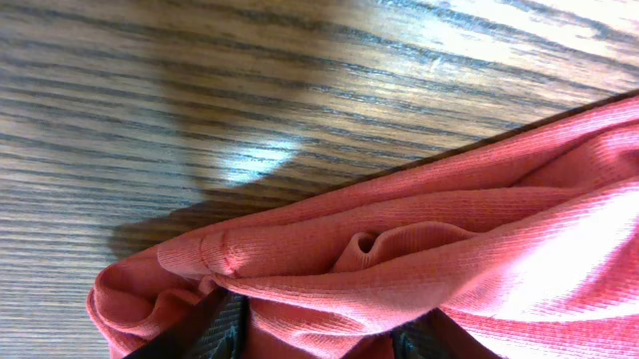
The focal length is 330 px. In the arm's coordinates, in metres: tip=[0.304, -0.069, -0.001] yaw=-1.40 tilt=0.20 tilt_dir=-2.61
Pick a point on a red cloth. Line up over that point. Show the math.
Red cloth: pixel (489, 234)
Where the gripper would land: (317, 294)
Gap right in the picture ~ 0.035 m
Gap up in the picture ~ 0.036 m
Picture right, in the arm's axes = (cos(yaw), sin(yaw)) = (cos(-1.40), sin(-1.40)) = (0.170, -0.985)
Picture up, in the arm's axes = (-sin(yaw), cos(yaw)) = (0.985, 0.170)
Move = gap right * picture right + gap up * picture up = 0.035 * (0.170, -0.985) + 0.036 * (0.985, 0.170) = (0.041, -0.028) m
Target = tip + move = (0.304, -0.069) + (0.041, -0.028) = (0.345, -0.097) m
Length of the move = sqrt(0.041**2 + (-0.028)**2) = 0.050 m
Lined up to begin with (within 0.02 m)? 0.050 >= 0.02, so no
